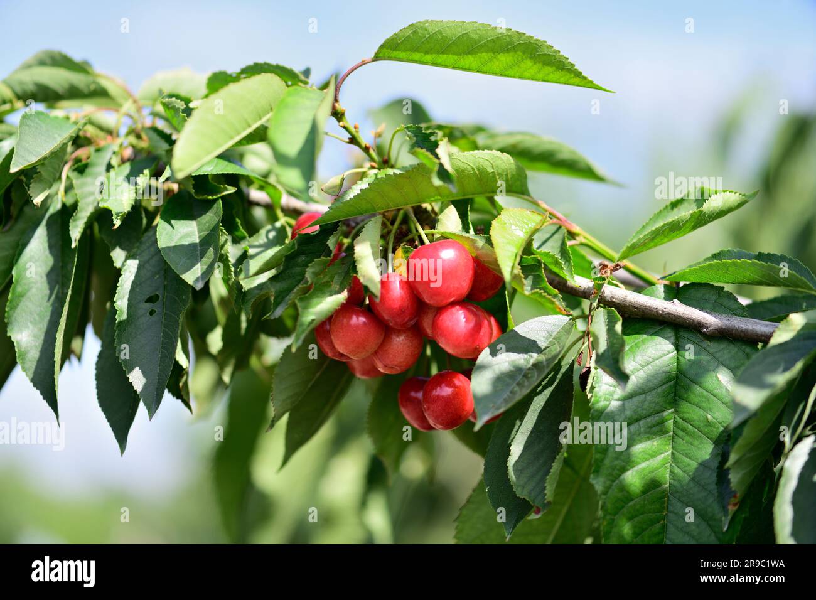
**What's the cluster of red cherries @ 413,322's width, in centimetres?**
approximately 6.9 centimetres

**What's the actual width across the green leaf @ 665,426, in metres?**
approximately 0.048 metres

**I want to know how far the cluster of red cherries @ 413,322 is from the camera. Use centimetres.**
approximately 35.5 centimetres

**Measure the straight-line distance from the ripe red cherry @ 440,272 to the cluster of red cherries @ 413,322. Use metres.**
approximately 0.029 metres

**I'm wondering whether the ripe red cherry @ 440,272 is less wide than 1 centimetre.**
no

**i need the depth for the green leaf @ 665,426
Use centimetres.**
approximately 33.4 centimetres

